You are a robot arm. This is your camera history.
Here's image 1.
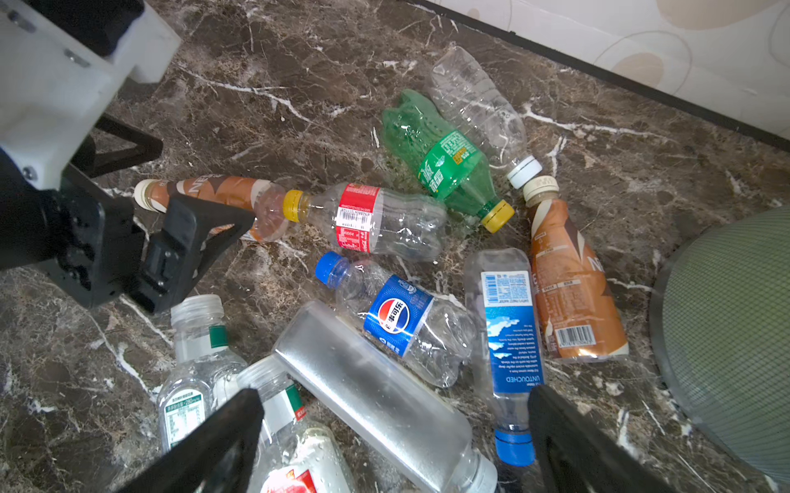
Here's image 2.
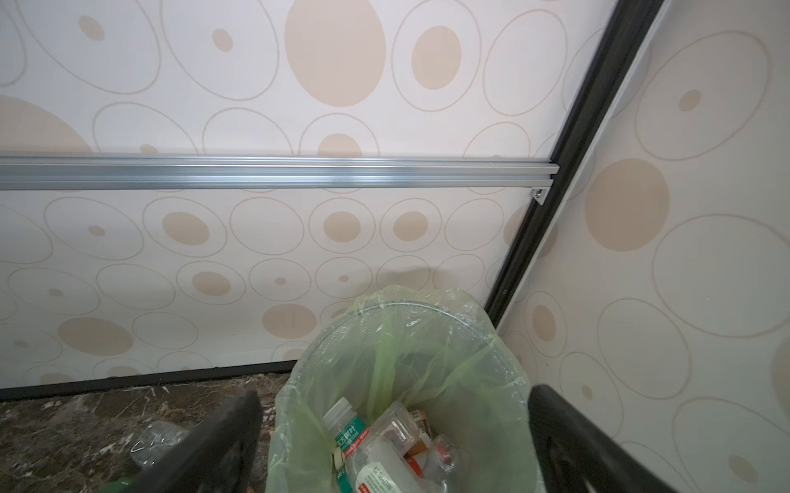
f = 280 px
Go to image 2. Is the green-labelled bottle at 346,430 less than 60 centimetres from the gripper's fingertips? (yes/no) yes
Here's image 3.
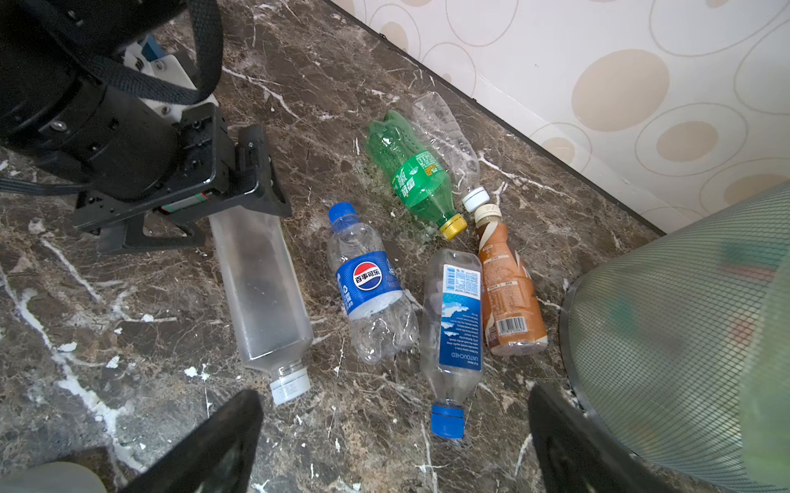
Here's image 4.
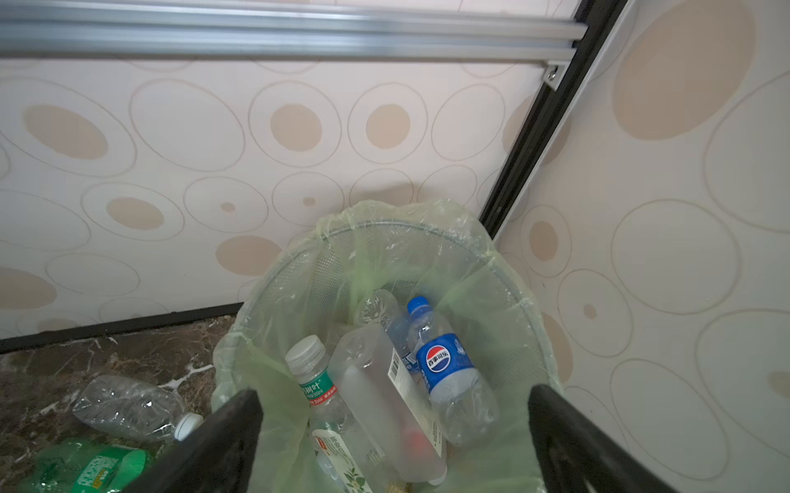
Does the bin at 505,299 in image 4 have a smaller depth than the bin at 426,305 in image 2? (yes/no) yes
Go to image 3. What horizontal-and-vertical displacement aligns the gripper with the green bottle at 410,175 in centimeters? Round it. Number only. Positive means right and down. +2, -1
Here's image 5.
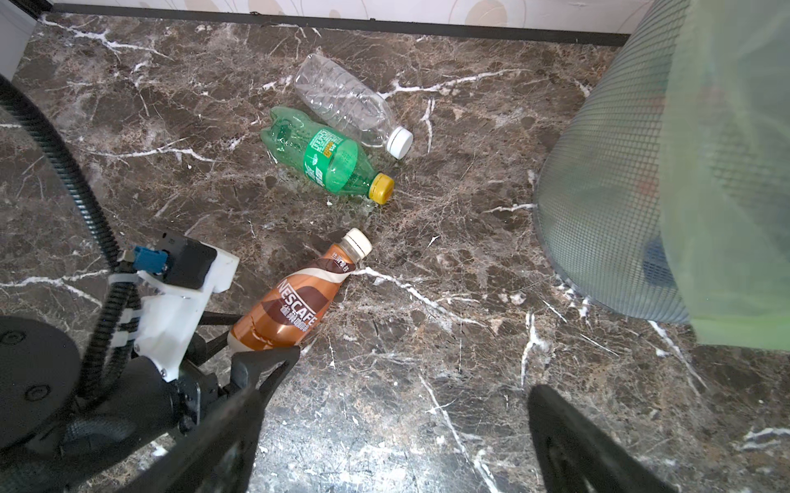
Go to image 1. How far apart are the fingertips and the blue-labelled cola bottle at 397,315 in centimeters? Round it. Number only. 14
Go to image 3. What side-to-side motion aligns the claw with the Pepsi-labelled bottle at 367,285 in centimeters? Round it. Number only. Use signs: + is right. -2
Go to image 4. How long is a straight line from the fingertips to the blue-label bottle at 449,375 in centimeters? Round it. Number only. 23
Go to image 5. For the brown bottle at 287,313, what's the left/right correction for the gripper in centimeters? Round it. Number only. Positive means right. -10
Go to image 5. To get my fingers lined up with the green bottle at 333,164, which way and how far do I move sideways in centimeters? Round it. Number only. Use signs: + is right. -6
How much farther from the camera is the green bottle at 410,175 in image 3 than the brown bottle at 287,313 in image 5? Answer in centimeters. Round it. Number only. 4
